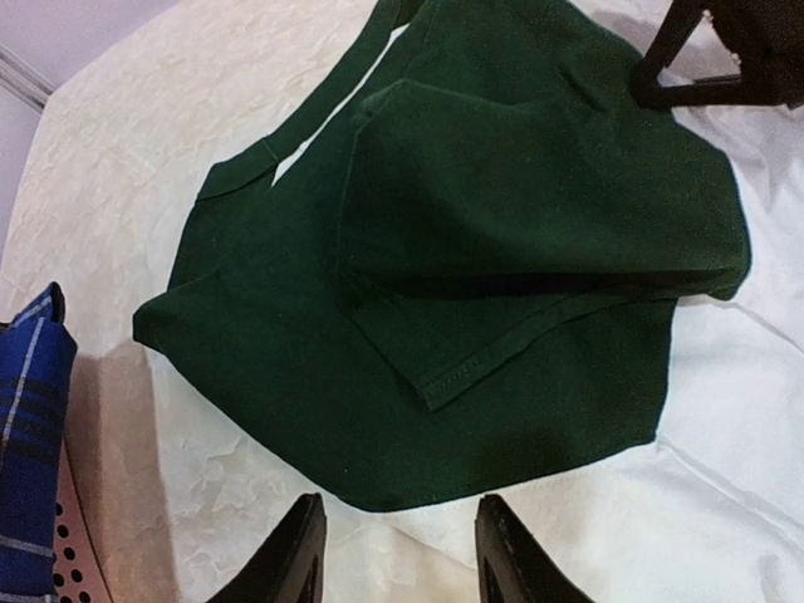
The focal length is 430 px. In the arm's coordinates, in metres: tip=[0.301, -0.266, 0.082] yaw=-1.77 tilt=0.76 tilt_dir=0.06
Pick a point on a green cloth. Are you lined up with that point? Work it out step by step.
Green cloth: pixel (429, 314)
Where the gripper would land if lowered vertically: (441, 479)
Error right in the image ≈ -0.004 m
Error up in the image ≈ 0.065 m
Image right, in the arm's axes = (cos(yaw), sin(yaw)) = (cos(-1.77), sin(-1.77)) = (-0.198, -0.980)
Image up, in the arm's axes = (-sin(yaw), cos(yaw)) = (0.980, -0.198)
Move = error right × image right + error up × image up = -0.004 × (-0.198, -0.980) + 0.065 × (0.980, -0.198) = (0.064, -0.009) m
New position = tip + move = (0.301, -0.266) + (0.064, -0.009) = (0.365, -0.275) m
Length of the move = √(0.064² + (-0.009)²) = 0.065 m
Lined up (within 0.02 m)? 0.065 ≥ 0.02, so no
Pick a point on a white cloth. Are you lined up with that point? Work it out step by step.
White cloth: pixel (691, 518)
Where the gripper would land if lowered vertically: (441, 479)
Error right in the image ≈ 0.108 m
Error up in the image ≈ -0.027 m
Image right, in the arm's axes = (cos(yaw), sin(yaw)) = (cos(-1.77), sin(-1.77)) = (-0.198, -0.980)
Image up, in the arm's axes = (-sin(yaw), cos(yaw)) = (0.980, -0.198)
Move = error right × image right + error up × image up = 0.108 × (-0.198, -0.980) + (-0.027) × (0.980, -0.198) = (-0.048, -0.100) m
New position = tip + move = (0.301, -0.266) + (-0.048, -0.100) = (0.253, -0.366) m
Length of the move = √((-0.048)² + (-0.100)²) = 0.111 m
Lined up (within 0.02 m)? 0.111 ≥ 0.02, so no
